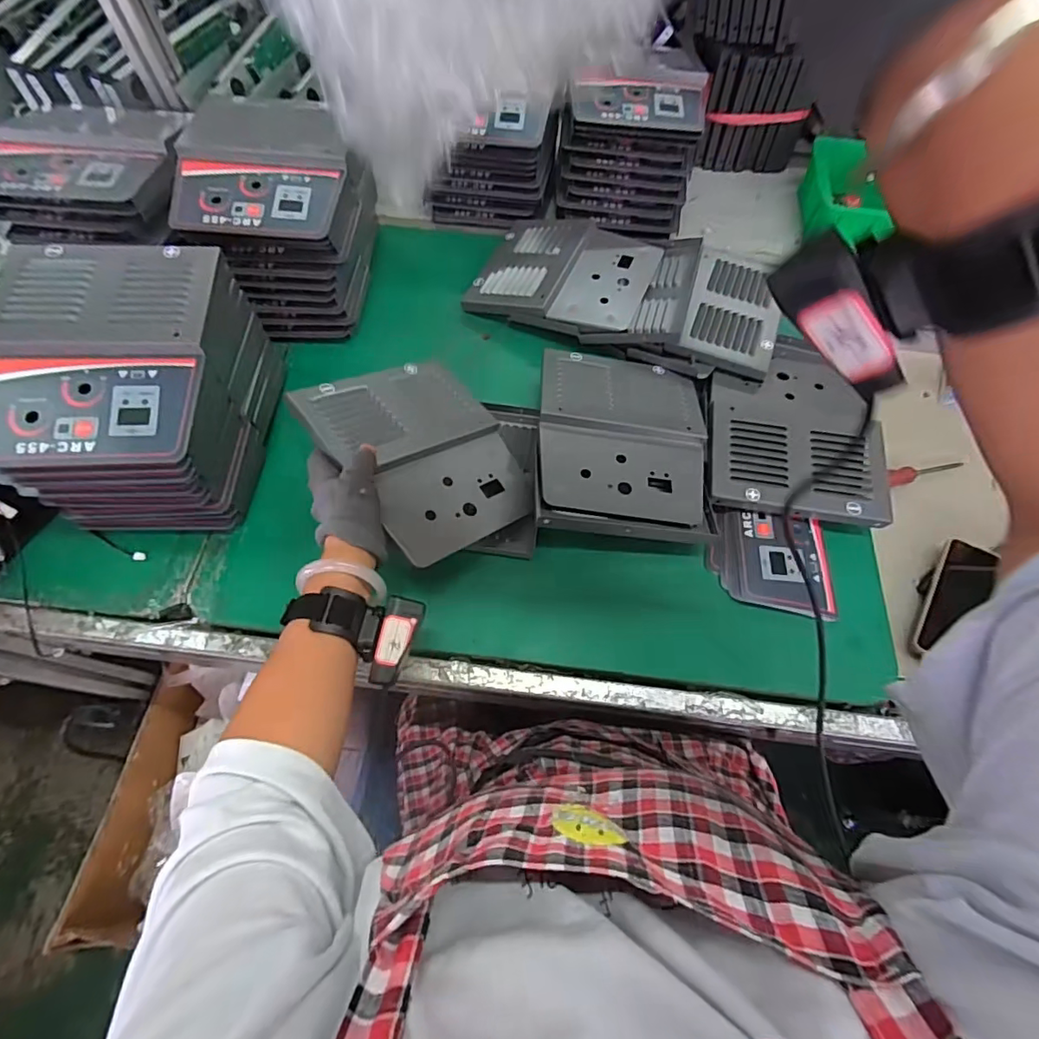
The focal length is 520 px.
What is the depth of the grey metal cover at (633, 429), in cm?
55.7
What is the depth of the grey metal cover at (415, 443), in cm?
52.1
